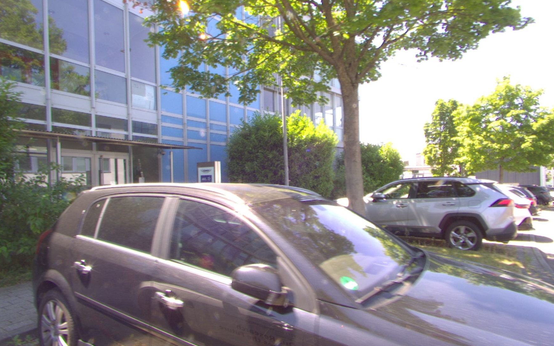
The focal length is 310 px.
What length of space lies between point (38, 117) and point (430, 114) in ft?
90.1

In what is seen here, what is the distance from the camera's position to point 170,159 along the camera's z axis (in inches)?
469

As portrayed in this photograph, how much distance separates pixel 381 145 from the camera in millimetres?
19272

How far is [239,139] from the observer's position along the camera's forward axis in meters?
11.7

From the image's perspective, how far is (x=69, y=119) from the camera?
10190 mm

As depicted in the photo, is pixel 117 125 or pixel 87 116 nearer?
pixel 87 116

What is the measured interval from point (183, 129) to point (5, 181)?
7.62 metres

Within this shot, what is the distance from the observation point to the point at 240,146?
11438 mm

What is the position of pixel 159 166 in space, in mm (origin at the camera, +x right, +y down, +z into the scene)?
(-4409, -240, 11542)

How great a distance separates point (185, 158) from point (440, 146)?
23.1m

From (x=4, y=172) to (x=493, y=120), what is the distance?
26329mm

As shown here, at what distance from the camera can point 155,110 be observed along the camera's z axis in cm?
1142

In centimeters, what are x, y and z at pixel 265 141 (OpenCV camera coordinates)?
(-43, -107, 1111)

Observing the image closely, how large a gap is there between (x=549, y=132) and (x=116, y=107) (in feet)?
78.9

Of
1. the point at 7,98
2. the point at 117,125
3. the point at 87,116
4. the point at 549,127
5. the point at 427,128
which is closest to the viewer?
the point at 7,98

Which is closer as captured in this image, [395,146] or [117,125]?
[117,125]

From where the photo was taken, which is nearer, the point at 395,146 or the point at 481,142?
the point at 395,146

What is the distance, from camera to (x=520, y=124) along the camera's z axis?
74.8 ft

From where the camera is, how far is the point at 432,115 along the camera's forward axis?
2719cm

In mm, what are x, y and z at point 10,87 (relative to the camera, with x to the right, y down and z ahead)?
(-4205, -1286, 4837)

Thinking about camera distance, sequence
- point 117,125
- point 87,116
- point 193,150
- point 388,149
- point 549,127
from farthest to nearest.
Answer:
1. point 549,127
2. point 388,149
3. point 193,150
4. point 117,125
5. point 87,116

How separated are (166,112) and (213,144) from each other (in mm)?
2602

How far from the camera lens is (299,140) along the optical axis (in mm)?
11237
